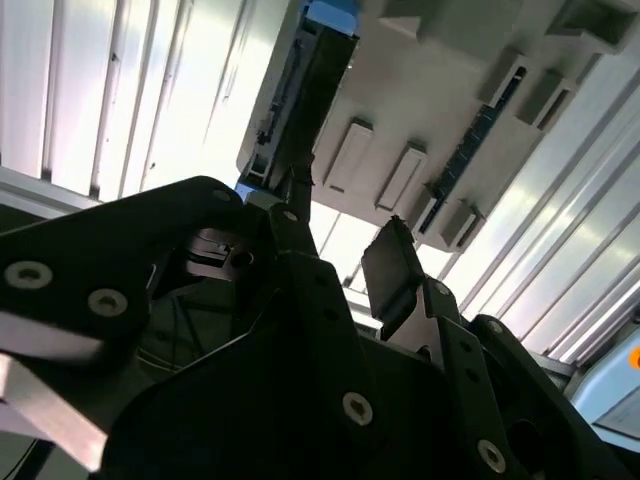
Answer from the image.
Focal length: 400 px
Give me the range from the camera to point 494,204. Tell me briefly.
It's 13.4 inches away.
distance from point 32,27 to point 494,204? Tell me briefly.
Somewhere around 14.9 inches.
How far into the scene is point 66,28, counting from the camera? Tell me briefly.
Close to 10.9 inches.
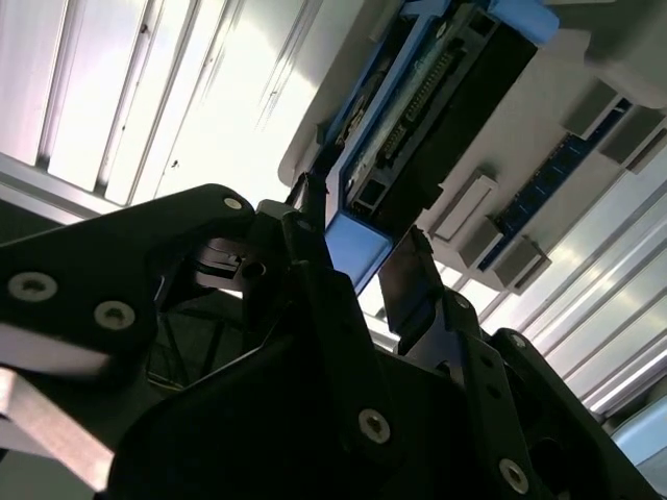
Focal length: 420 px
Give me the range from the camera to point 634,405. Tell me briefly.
It's 16.3 inches away.
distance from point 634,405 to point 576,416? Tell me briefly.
Somewhere around 16.7 inches.
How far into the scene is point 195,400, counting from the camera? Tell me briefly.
Close to 2.5 inches.
